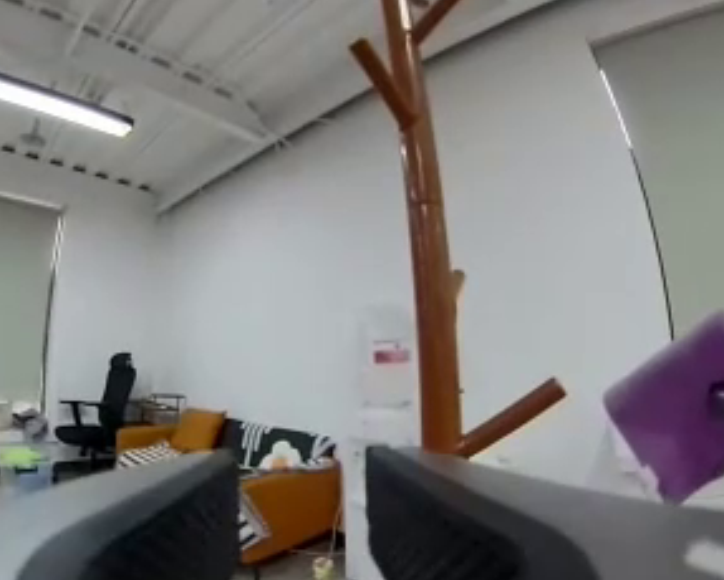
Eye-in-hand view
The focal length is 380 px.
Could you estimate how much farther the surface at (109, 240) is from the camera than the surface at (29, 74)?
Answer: approx. 5.1 feet
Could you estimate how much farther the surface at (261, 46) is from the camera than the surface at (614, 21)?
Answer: approx. 1.5 feet
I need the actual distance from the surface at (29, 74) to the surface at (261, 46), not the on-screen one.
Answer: approx. 5.0 feet
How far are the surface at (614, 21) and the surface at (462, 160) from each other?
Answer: approx. 3.4 feet
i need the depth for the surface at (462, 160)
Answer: approx. 6.1 feet
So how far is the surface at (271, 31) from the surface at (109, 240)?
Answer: approx. 8.5 feet
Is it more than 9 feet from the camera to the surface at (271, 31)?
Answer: no
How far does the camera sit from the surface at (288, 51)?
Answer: approx. 6.5 feet
